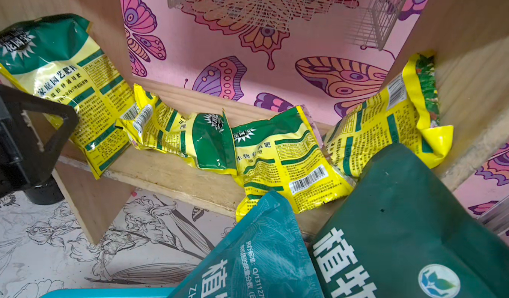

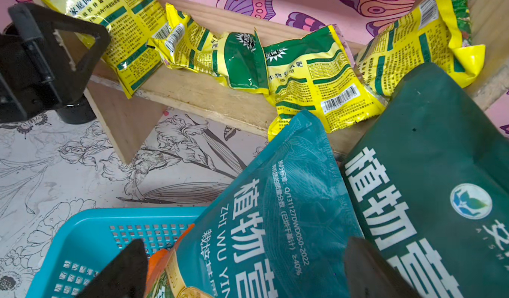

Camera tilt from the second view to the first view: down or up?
Up

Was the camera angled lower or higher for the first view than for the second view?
Higher

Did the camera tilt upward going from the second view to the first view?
Yes

